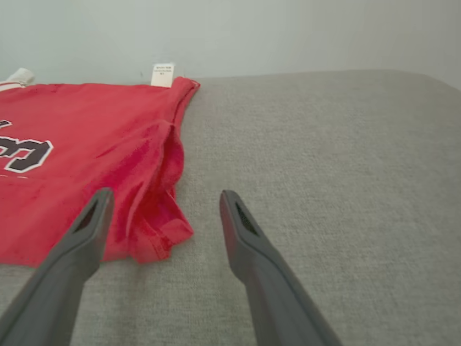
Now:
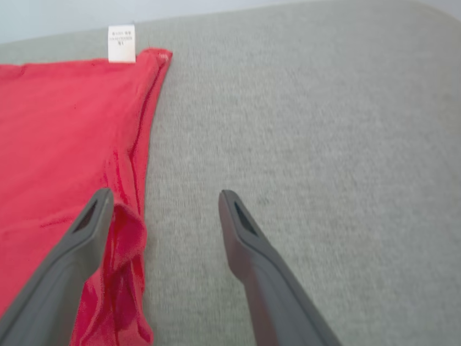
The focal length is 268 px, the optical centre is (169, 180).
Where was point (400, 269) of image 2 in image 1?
out of view
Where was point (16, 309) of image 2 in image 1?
on the gripper
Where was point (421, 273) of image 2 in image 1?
out of view
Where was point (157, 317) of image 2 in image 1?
out of view
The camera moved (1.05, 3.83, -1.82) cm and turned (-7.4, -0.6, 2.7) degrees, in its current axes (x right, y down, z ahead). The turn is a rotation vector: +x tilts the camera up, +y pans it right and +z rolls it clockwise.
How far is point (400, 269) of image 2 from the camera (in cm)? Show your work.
Match in image 1: out of view, so can't triangulate
Depth by eye ≈ 12.5 cm
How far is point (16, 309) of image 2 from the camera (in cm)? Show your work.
Match in image 1: it moves with the camera, so can't triangulate
Depth by eye ≈ 6.0 cm
